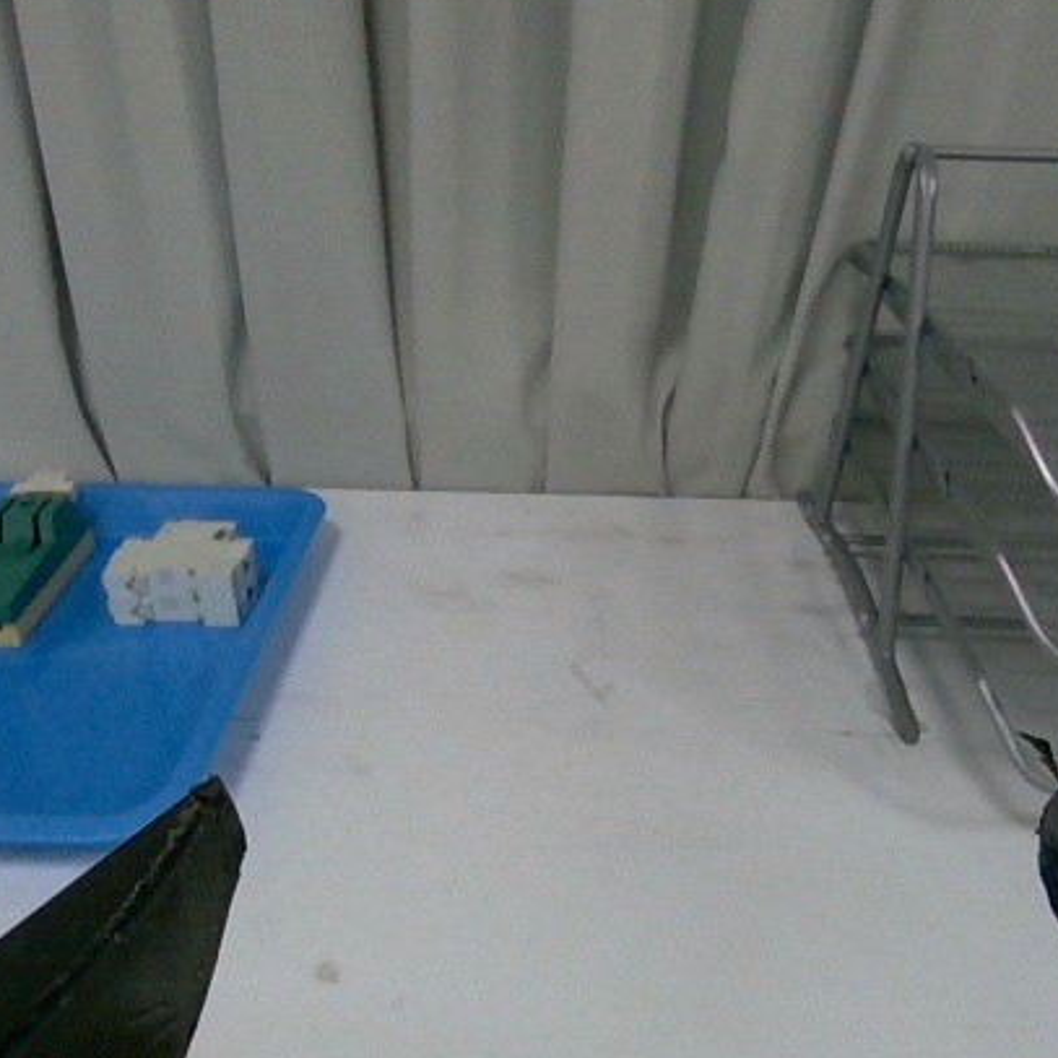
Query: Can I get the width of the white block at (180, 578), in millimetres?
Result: Somewhere near 90 millimetres.
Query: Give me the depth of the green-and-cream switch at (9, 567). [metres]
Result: The camera is 0.630 metres from the green-and-cream switch at (9, 567).
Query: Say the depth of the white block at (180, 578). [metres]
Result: 0.615 metres or so.
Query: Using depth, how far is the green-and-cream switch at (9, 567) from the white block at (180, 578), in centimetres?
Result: Looks like 11.3 centimetres.
